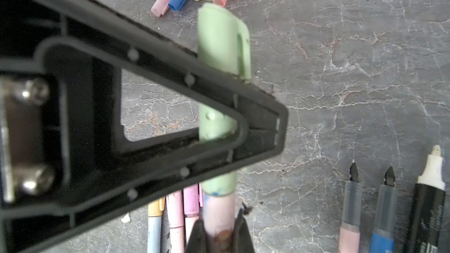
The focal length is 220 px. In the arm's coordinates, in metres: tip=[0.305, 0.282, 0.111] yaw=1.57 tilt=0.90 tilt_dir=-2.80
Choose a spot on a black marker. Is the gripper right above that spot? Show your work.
Black marker: pixel (425, 234)
Spot straight below the gripper: (264, 215)
Gap right in the image ≈ 0.098 m
Gap up in the image ≈ -0.007 m
Image right, in the arm's axes = (cos(yaw), sin(yaw)) = (cos(1.57), sin(1.57)) = (0.001, 1.000)
Image up, in the arm's axes = (-sin(yaw), cos(yaw)) = (-1.000, 0.001)
Move = gap right × image right + gap up × image up = 0.098 × (0.001, 1.000) + (-0.007) × (-1.000, 0.001) = (0.007, 0.098) m
Target = tip + move = (0.305, 0.282) + (0.007, 0.098) = (0.312, 0.380) m
Distance to move = √(0.007² + 0.098²) = 0.098 m
Lined up (within 0.02 m)? 0.098 ≥ 0.02, so no
